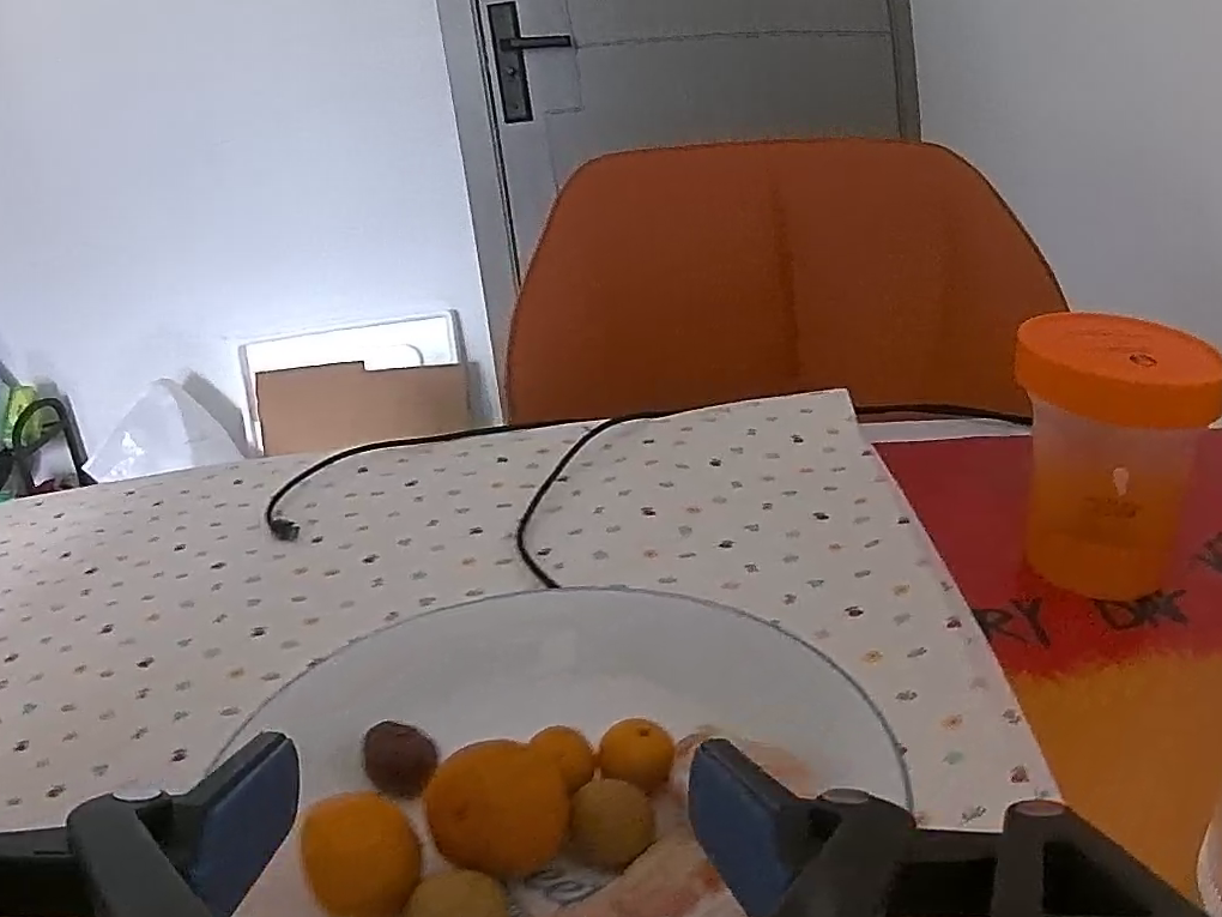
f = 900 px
(1) To help a person at the camera spot the fruits, should I tell them it's right or left of the jar? Return JSON.
Solution: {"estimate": "left"}
(2) Cropping in from just one edge, from which edge, top or bottom, would the jar survive longer than the fruits? Return JSON.
Solution: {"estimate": "bottom"}
(3) Reading the image from its top edge downward, does the jar come before the fruits? Return JSON.
Solution: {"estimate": "yes"}
(4) Rotate the picture 90 degrees clockwise: which edge, bottom or top, is the jar now closer to? Return JSON.
Solution: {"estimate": "bottom"}
